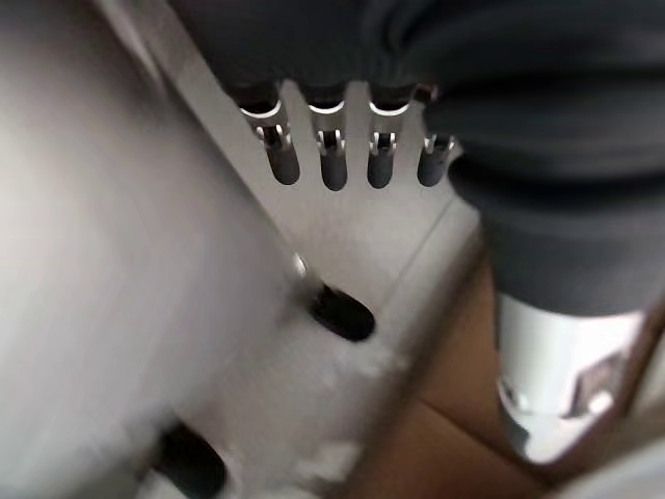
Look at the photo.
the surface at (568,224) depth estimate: 3 inches
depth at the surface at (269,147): 6 inches
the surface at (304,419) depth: 24 inches
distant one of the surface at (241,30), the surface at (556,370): The surface at (556,370)
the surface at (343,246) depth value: 25 inches
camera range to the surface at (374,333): 23 inches
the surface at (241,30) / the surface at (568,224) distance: 3 inches
